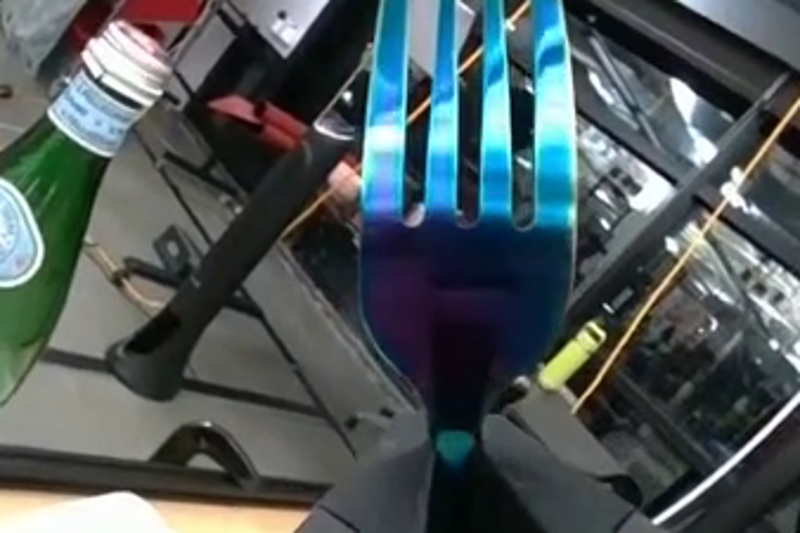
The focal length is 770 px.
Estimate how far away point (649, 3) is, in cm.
337.0
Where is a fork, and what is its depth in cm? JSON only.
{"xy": [462, 278], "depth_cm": 9.0}
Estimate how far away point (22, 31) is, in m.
3.657
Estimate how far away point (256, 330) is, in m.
3.829
